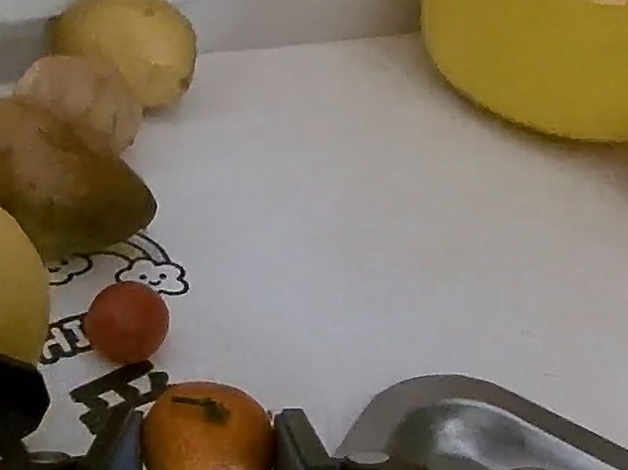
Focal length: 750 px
If the image were mirrored left to right before planning, on which side, right or left, would the yellow bowl @ (547, 63) appear?

Left.

Is the right half of the image free of the part of the yellow bowl @ (547, 63)?

No.

After spinning the image a half circle, would the small red fruit @ (126, 323) lie left or right of centre?

Right.

